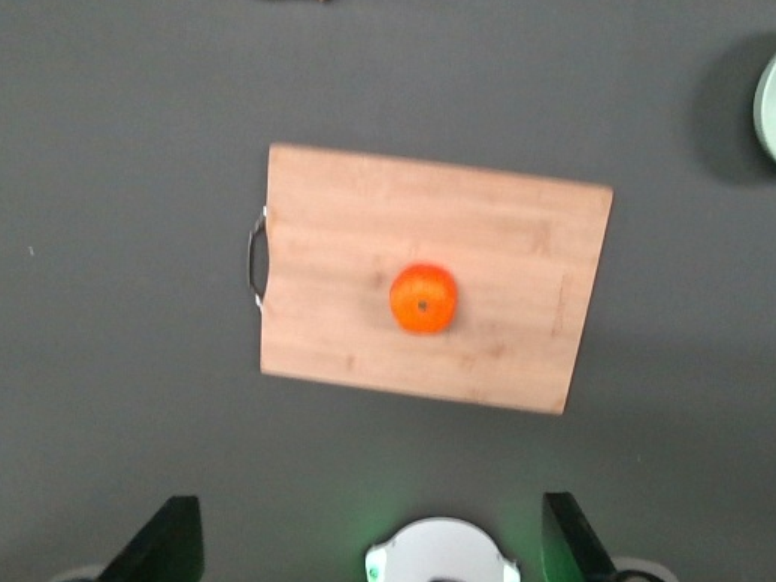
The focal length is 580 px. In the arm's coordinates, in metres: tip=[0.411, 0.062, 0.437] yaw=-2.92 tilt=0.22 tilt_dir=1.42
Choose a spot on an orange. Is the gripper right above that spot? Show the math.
Orange: at (424, 289)
Going straight down, the gripper lands at: (434, 249)
Error right in the image ≈ -0.007 m
Error up in the image ≈ -0.027 m
Image right, in the arm's axes = (cos(yaw), sin(yaw)) = (cos(-2.92), sin(-2.92)) = (-0.976, -0.220)
Image up, in the arm's axes = (-sin(yaw), cos(yaw)) = (0.220, -0.976)
Move = error right · image right + error up · image up = -0.007 · (-0.976, -0.220) + (-0.027) · (0.220, -0.976) = (0.001, 0.028) m
Target = tip + move = (0.411, 0.062) + (0.001, 0.028) = (0.412, 0.090) m
Distance to move = √(0.001² + 0.028²) = 0.028 m
Lined up (within 0.02 m)? 0.028 ≥ 0.02, so no
